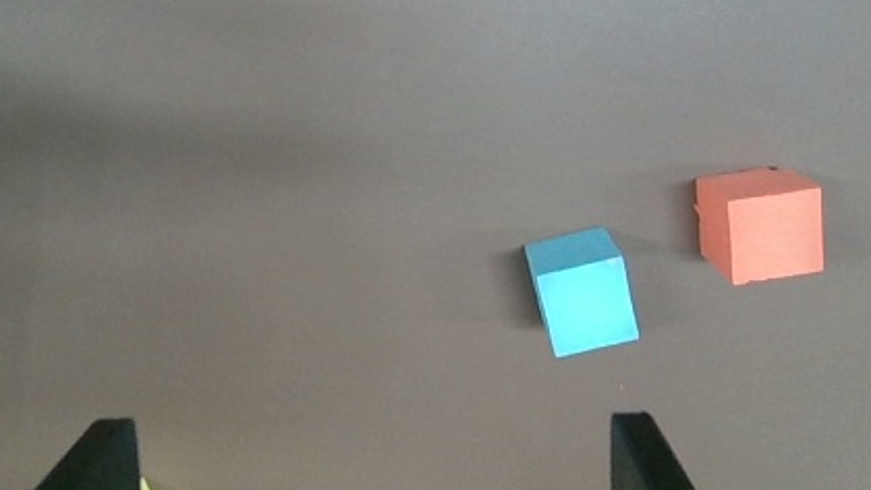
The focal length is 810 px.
How far the fingers are from the blue block seen at [579, 275]?
[A] 2226 mm [B] 1234 mm [C] 684 mm [D] 379 mm

[D] 379 mm

